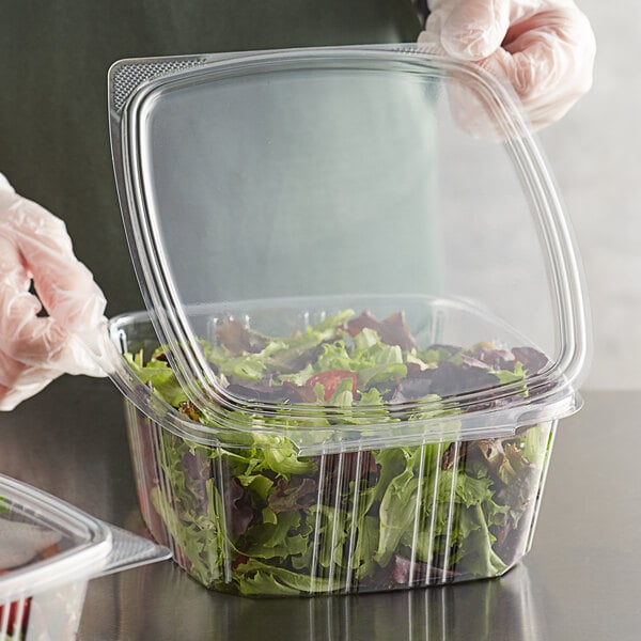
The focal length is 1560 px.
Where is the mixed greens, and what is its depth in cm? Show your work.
Position in the image: (340, 493)
Edges: (138, 470), (545, 460)
Span in the image = sqrt((545 - 138)^2 + (470 - 460)^2) = 407 px
Physical span ≈ 16.3 cm
Distance from the camera = focal length * physical span / span in the image = 1560 * 16.3 / 407 = 62.5 cm
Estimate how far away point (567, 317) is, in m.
0.654
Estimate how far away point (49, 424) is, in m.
0.825
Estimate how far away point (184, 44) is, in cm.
84.1
